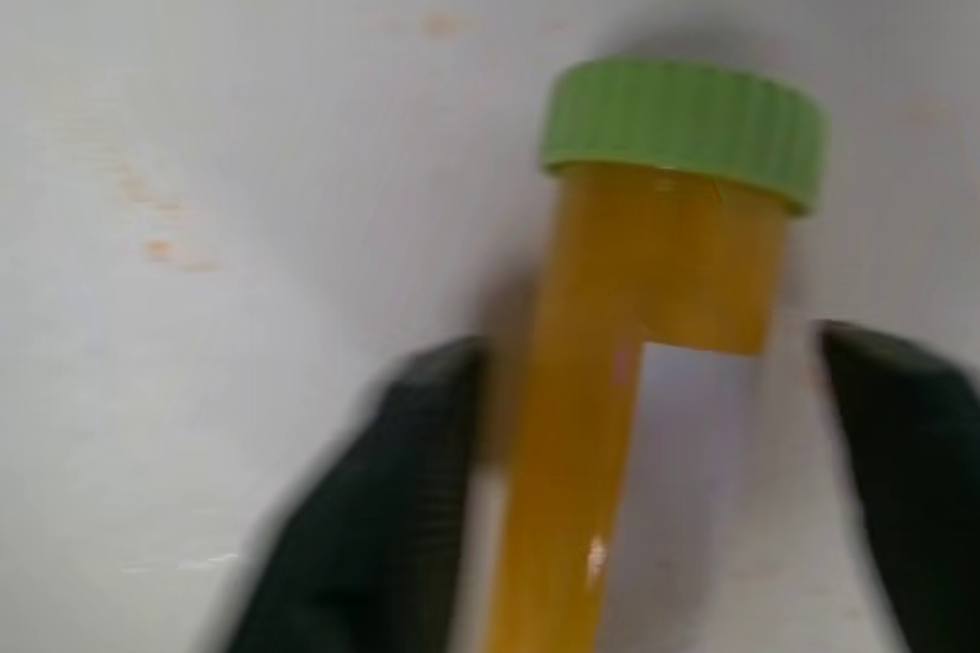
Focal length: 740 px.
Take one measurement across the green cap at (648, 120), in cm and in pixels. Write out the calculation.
Actual size ≈ 3.4 cm
Edge pixels: (552, 103), (824, 151)
Apparent size = √((824 − 552)² + (151 − 103)²) = 276 px
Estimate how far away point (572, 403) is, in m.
0.088
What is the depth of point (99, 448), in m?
0.110
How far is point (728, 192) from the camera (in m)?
0.085
